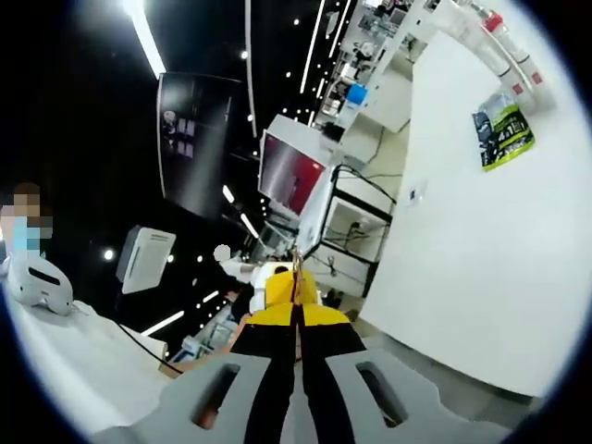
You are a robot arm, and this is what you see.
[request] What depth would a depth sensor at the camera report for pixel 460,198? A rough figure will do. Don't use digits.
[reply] Twenty-four centimetres.
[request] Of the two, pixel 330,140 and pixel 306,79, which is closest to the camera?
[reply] Pixel 330,140.
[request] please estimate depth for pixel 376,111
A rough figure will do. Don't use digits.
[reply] Two hundred forty-three centimetres.
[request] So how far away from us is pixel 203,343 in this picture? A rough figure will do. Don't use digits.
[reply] Four hundred thirty centimetres.
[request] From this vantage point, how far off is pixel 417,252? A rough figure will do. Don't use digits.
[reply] Thirty-one centimetres.
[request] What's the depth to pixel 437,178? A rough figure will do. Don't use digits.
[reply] Thirty-three centimetres.
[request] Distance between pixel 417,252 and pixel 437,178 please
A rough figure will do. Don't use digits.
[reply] Seventeen centimetres.
